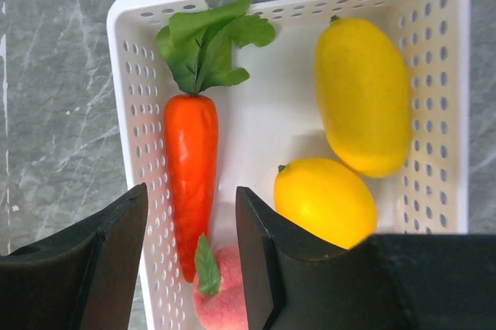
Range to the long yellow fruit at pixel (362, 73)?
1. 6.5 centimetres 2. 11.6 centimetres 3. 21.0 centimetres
3
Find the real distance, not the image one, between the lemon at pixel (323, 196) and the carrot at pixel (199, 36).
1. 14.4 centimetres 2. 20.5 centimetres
1
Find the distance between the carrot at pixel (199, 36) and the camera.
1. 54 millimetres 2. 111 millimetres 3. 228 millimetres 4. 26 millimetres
3
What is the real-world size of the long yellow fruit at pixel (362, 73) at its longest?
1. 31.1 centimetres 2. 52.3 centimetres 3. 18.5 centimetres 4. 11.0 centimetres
4
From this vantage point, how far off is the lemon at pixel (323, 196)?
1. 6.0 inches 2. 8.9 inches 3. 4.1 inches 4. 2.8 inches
2
